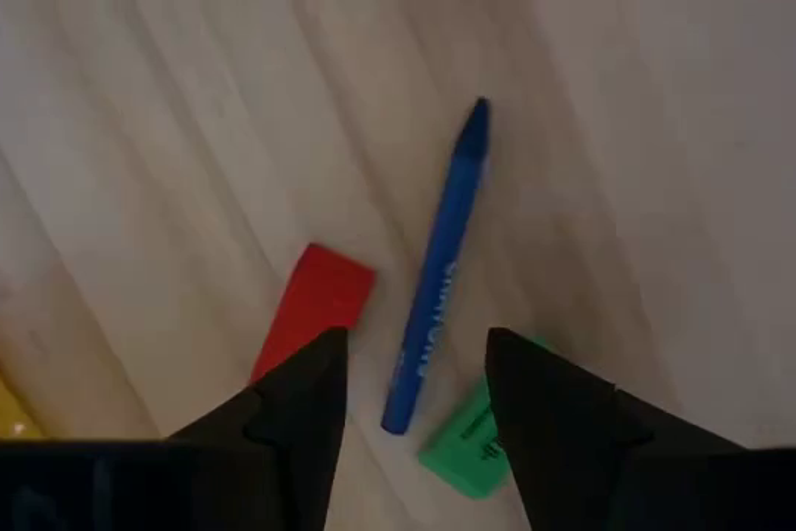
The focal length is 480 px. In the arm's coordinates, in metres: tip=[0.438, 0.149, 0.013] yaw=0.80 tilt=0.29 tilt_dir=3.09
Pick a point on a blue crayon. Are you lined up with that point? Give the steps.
Blue crayon: at (435, 273)
Going straight down, the gripper lands at: (433, 336)
Offset right in the picture ≈ 0.001 m
Offset up in the picture ≈ 0.016 m
Picture right, in the arm's axes = (cos(yaw), sin(yaw)) = (cos(0.80), sin(0.80)) = (0.697, 0.717)
Picture up, in the arm's axes = (-sin(yaw), cos(yaw)) = (-0.717, 0.697)
Move = offset right × picture right + offset up × picture up = 0.001 × (0.697, 0.717) + 0.016 × (-0.717, 0.697) = (-0.011, 0.012) m
New position = tip + move = (0.438, 0.149) + (-0.011, 0.012) = (0.427, 0.161) m
Length of the move = √((-0.011)² + 0.012²) = 0.016 m
Lined up (within 0.02 m)? 0.016 < 0.02, so yes
